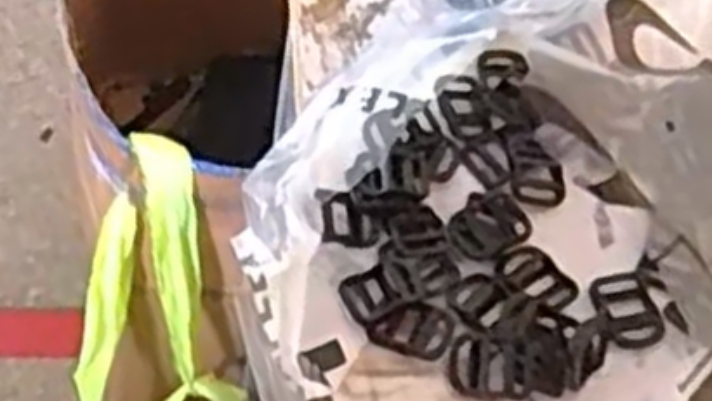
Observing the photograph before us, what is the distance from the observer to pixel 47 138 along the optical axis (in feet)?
4.76

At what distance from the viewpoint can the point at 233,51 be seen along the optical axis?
4.808ft

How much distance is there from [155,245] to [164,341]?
0.12m

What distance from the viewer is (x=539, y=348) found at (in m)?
0.55

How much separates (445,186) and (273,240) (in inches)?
3.84

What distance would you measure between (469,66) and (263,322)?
18.8cm

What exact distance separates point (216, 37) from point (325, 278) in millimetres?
944

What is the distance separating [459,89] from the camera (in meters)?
0.62

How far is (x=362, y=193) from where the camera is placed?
574mm

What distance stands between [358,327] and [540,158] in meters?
0.13

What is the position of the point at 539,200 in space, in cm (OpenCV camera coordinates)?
(8.7, 0.0, 59.6)

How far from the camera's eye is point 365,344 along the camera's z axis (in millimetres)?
541

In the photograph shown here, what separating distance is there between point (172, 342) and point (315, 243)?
48.9 cm

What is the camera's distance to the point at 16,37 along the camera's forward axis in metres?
1.54

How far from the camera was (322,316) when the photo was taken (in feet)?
1.78

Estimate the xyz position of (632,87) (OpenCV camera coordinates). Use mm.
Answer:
(139, -57, 633)

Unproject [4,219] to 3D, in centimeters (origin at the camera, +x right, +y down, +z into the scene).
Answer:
(-40.0, 2.2, 137.5)

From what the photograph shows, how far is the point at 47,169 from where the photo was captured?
55.84 inches
